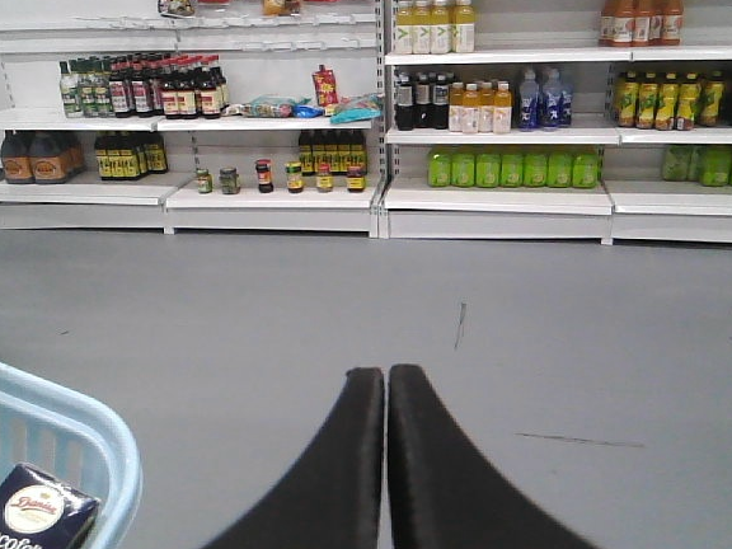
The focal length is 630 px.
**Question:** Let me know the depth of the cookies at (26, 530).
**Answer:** Approx. 0.29 meters.

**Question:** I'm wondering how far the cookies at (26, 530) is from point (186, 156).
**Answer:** Approx. 2.87 meters.

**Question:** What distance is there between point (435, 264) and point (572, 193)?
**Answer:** Approx. 0.66 meters.

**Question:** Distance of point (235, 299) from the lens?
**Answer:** Approx. 2.19 meters.

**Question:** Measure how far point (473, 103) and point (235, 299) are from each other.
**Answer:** Approx. 1.15 meters.

